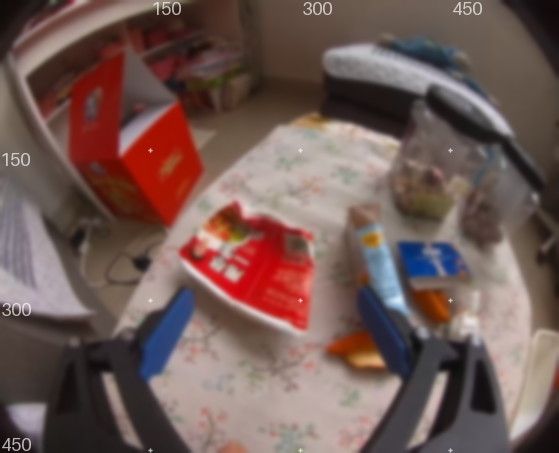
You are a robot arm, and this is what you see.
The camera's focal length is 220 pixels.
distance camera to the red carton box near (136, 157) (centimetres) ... 39.9
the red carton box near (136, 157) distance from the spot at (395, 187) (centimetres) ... 51.6
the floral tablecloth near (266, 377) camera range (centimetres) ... 17.0
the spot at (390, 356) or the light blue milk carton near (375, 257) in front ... spot at (390, 356)
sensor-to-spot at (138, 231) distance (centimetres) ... 58.9
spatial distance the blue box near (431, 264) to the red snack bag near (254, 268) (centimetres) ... 18.6
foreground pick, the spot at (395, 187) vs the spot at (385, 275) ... spot at (385, 275)
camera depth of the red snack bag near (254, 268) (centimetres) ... 19.6
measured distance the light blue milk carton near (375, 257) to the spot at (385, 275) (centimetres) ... 1.8
